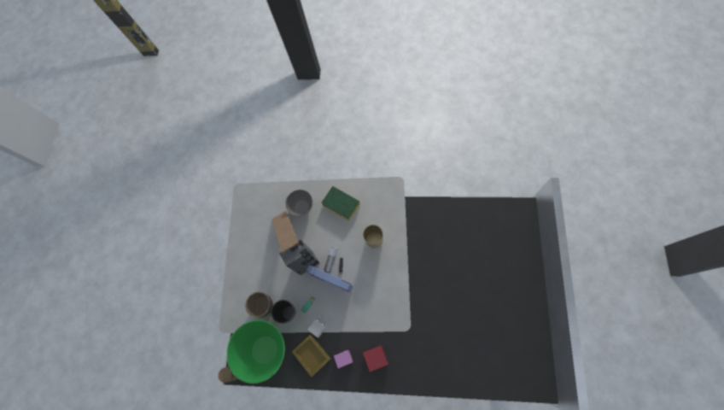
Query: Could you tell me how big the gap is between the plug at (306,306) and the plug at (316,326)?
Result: About 3.2 cm.
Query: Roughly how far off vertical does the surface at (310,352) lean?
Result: About 90°.
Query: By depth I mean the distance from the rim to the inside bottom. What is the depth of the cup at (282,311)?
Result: About 6.4 cm.
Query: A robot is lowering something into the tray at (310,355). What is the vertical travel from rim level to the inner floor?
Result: About 1.0 cm.
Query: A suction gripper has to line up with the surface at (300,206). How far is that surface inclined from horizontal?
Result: About 1°.
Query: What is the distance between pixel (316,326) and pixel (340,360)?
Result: About 10.9 cm.
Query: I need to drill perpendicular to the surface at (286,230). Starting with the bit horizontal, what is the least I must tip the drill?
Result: About 45°.
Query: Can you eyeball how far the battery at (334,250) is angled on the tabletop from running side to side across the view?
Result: About 74°.
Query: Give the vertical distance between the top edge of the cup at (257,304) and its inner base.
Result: About 4.8 cm.
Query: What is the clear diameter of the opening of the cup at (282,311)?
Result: About 5.5 cm.
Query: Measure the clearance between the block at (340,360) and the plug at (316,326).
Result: About 6.5 cm.
